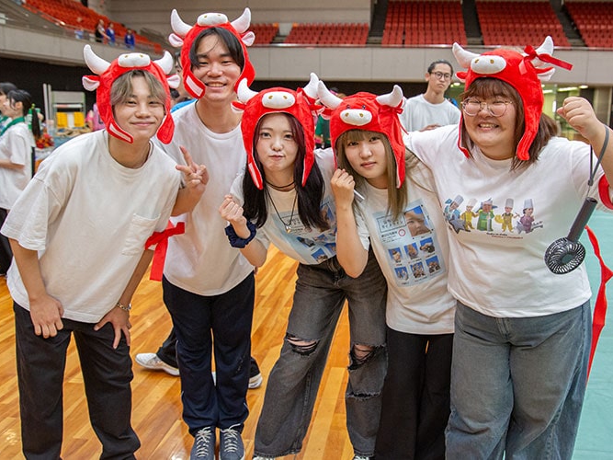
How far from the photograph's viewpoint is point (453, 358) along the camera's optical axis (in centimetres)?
206

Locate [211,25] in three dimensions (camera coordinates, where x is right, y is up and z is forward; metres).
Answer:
(-0.38, 0.83, 2.36)

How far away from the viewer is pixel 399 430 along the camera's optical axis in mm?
2279

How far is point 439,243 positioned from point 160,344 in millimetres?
2432

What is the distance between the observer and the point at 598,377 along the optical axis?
129 inches

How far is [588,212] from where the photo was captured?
1670 millimetres

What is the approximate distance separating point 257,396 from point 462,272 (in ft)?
5.67

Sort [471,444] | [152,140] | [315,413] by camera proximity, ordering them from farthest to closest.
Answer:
[315,413] > [152,140] > [471,444]

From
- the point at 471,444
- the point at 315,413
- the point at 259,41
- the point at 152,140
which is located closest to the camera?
the point at 471,444

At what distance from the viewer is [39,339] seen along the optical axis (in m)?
2.15

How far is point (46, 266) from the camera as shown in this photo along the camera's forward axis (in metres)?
2.14

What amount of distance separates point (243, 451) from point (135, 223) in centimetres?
117

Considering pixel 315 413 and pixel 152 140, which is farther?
pixel 315 413

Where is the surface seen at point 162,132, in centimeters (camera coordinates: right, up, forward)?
(-54, 36, 216)

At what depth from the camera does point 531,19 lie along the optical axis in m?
18.6

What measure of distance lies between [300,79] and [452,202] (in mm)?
16412

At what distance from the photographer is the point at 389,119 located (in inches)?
82.8

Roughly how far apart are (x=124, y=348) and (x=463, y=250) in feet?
4.52

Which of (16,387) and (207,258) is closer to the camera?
(207,258)

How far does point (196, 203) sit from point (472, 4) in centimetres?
2025

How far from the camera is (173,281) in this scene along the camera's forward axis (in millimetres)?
2592

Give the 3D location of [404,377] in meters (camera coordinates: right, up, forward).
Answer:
(0.38, -0.57, 2.23)

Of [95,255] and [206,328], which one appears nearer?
[95,255]
